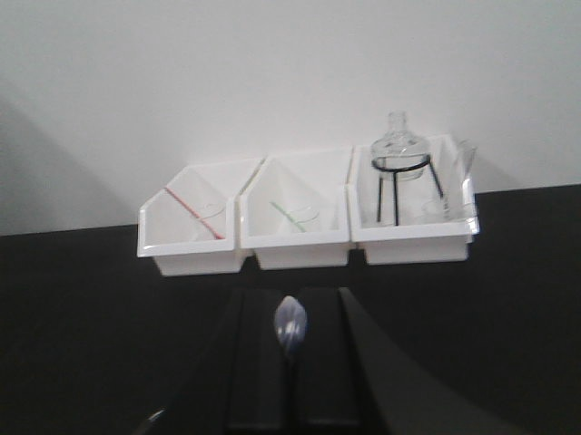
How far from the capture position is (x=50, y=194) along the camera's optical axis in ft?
3.015

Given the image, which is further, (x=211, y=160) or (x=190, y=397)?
(x=211, y=160)

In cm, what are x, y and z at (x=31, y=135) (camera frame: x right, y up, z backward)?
(-49.5, 13.0, -86.7)

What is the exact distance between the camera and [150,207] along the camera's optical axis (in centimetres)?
68.3

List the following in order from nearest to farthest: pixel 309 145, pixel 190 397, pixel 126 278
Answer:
pixel 190 397, pixel 126 278, pixel 309 145

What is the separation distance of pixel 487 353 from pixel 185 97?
604mm

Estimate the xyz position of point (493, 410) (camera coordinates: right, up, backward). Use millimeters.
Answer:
(168, -172, -373)

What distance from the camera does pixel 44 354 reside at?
0.565 meters

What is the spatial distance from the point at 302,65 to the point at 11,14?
51.2 centimetres

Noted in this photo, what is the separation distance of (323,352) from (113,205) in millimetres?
891

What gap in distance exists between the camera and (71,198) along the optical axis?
916 millimetres

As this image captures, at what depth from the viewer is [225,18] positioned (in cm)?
71.2

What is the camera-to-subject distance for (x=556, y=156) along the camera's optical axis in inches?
27.80

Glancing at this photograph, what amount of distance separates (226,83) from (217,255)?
0.977ft

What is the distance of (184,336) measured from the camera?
54.4cm

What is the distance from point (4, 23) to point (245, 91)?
439 millimetres

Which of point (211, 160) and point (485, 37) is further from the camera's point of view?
point (211, 160)

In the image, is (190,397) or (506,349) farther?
(506,349)

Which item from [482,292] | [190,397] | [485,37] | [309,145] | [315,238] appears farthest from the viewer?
[309,145]

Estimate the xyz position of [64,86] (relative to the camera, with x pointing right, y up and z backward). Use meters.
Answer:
(-0.404, 0.210, -0.812)

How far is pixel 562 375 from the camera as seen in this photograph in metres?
0.391

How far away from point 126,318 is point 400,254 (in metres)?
0.375

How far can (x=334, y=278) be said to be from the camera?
594 mm
